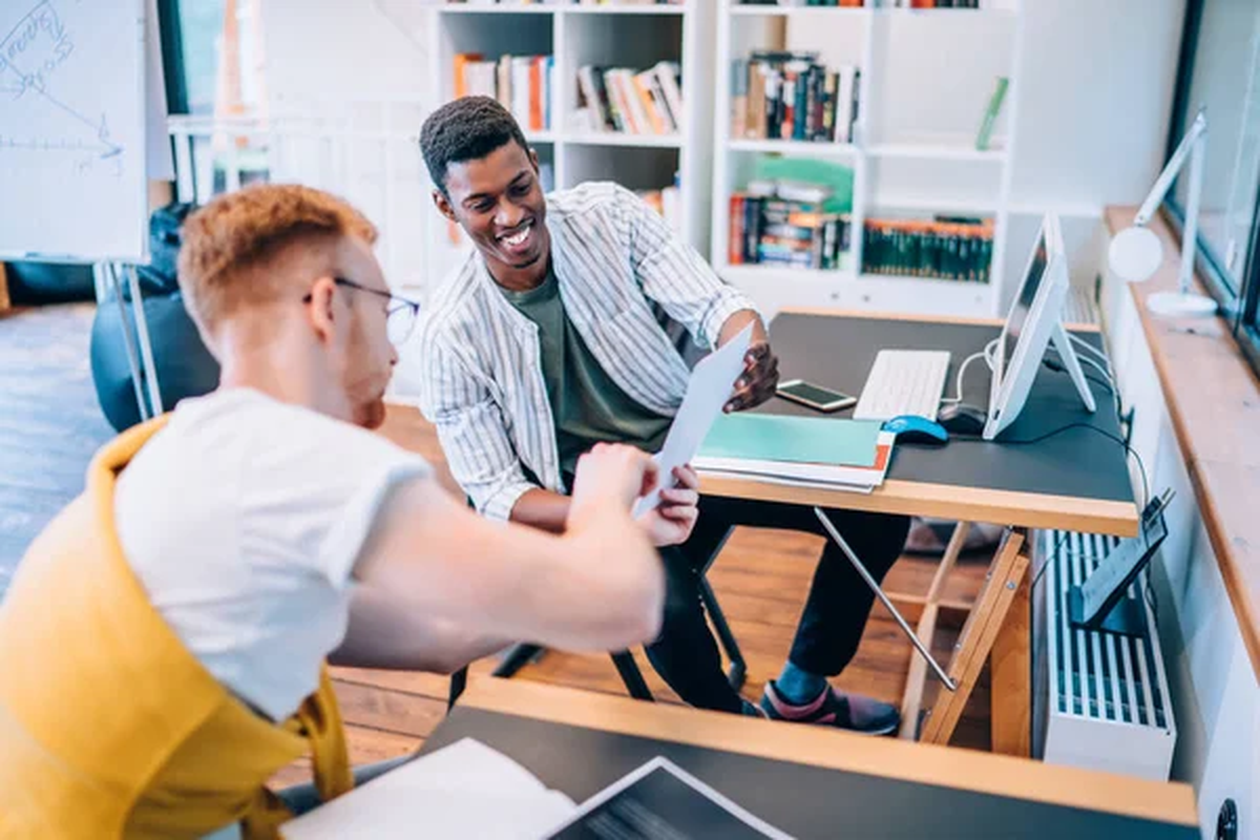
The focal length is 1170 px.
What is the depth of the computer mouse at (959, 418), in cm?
189.5
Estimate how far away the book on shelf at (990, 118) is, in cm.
361.3
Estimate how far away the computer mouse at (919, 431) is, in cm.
185.0
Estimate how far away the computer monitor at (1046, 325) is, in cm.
182.7
